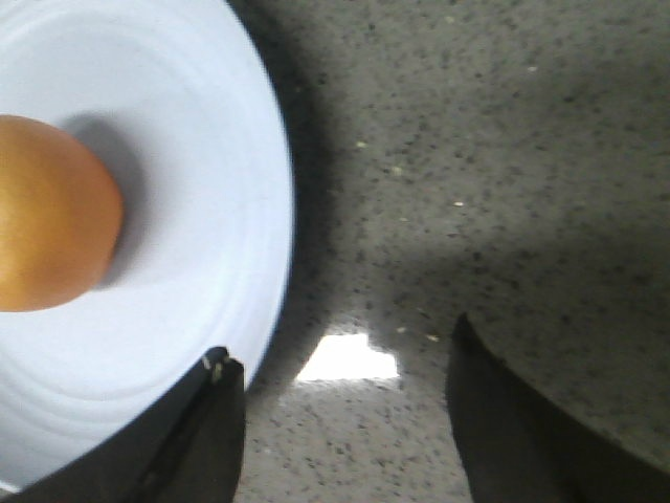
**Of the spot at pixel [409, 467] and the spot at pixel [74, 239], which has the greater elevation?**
the spot at pixel [74, 239]

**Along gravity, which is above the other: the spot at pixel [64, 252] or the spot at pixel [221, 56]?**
the spot at pixel [64, 252]

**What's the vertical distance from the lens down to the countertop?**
roughly 18.5 centimetres

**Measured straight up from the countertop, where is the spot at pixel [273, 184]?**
roughly 2.2 centimetres

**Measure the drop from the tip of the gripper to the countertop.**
roughly 7.3 centimetres

